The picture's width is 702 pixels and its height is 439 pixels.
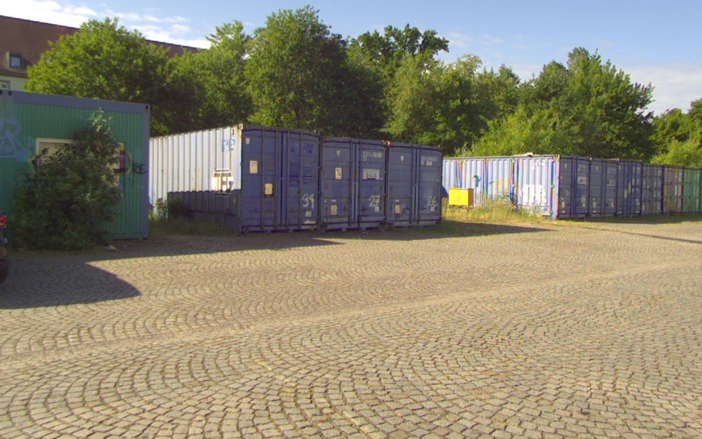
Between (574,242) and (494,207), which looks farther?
(494,207)

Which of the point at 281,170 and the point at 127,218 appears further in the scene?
the point at 281,170

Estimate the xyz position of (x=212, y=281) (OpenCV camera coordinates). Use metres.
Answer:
(-1.92, 0.81, 8.05)

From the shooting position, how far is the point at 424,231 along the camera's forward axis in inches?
626

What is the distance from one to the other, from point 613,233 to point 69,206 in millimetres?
14685

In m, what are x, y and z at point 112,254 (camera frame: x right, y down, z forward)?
(-4.11, 0.57, 9.92)

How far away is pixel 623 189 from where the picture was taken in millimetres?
28300

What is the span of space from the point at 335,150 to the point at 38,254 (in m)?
8.78

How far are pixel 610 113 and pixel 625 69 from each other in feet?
15.8

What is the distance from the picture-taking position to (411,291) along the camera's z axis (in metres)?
8.23

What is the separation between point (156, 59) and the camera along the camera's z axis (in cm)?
3030

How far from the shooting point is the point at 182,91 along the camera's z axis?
32.3m

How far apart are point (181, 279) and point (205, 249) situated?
277 centimetres

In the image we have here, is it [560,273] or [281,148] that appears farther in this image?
[281,148]

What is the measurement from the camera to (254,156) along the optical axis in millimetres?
14823

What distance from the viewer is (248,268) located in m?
9.15

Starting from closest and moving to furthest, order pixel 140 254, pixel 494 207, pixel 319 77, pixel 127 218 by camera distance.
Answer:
pixel 140 254 < pixel 127 218 < pixel 494 207 < pixel 319 77

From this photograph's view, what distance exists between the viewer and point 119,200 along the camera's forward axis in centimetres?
1292

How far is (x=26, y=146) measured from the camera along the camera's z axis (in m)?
11.5

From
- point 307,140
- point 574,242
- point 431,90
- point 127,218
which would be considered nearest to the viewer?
point 127,218

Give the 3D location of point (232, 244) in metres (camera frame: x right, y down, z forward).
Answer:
(-2.39, 0.49, 11.65)

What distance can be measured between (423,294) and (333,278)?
1420 mm

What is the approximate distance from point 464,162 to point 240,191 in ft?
50.4
